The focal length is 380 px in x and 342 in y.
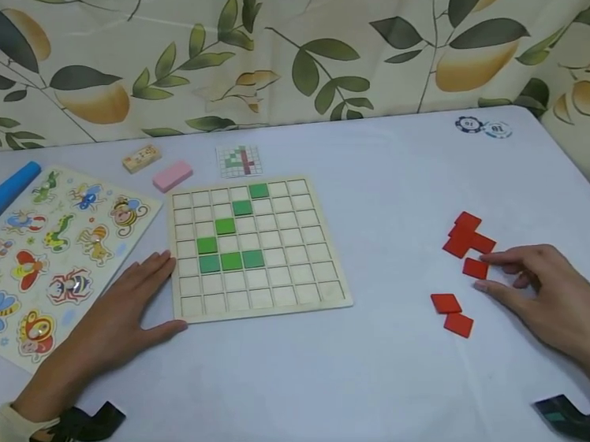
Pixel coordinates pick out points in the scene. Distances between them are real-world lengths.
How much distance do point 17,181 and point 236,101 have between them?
385 mm

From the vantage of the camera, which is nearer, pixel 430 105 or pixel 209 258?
pixel 209 258

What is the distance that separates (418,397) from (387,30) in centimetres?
49.0

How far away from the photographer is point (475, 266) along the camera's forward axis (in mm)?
553

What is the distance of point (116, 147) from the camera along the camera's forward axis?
595 millimetres

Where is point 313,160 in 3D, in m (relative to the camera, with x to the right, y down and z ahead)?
(0.027, -0.107, 0.617)

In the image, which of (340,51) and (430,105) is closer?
(340,51)

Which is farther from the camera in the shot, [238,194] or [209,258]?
[238,194]

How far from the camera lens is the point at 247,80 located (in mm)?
530

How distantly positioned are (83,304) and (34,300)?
2.68 inches

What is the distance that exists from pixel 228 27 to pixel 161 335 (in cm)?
43.4

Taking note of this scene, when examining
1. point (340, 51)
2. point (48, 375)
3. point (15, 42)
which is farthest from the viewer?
point (340, 51)

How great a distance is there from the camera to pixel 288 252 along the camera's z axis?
0.529 metres

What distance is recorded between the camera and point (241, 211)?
0.553 metres

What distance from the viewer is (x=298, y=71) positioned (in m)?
0.552

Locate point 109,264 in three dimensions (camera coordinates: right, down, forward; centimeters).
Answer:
(-25.2, 6.9, 48.3)

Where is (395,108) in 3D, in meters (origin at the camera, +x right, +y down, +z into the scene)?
(0.161, -0.207, 0.674)

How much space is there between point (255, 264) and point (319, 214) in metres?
0.125

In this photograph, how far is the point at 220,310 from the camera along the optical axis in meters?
0.474

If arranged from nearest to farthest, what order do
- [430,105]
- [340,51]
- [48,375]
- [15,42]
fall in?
1. [48,375]
2. [15,42]
3. [340,51]
4. [430,105]

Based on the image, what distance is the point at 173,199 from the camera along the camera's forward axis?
21.71 inches

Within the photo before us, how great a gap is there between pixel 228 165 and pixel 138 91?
18.7 cm

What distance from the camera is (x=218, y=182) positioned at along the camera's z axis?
57.6cm
